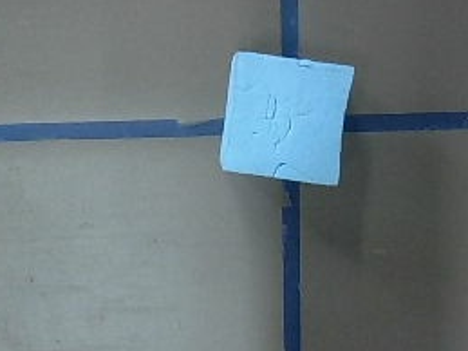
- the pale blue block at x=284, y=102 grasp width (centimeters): 5.7
